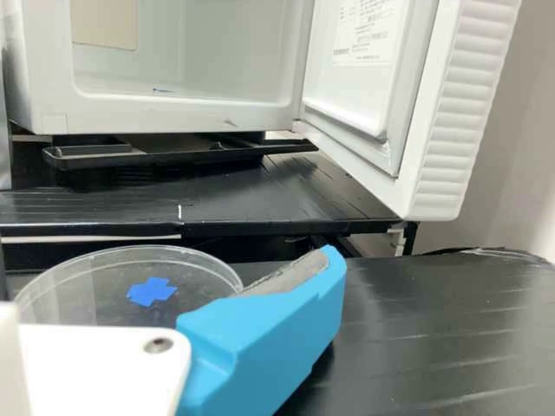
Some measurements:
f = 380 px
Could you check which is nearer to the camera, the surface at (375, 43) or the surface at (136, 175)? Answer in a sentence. Depth-wise, of the surface at (375, 43) and the surface at (136, 175), the nearer is the surface at (375, 43).
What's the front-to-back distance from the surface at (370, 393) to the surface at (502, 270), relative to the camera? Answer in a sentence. The distance from the camera to the surface at (502, 270) minus the distance to the surface at (370, 393) comes out to 10.3 cm.
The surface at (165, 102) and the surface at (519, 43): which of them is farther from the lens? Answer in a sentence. Between the surface at (519, 43) and the surface at (165, 102), the one that lies farther from the camera is the surface at (165, 102).
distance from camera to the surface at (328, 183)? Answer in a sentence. The surface at (328, 183) has a depth from the camera of 41.5 cm.
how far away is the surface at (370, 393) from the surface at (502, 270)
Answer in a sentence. The Euclidean distance from the surface at (502, 270) to the surface at (370, 393) measures 15.2 cm.
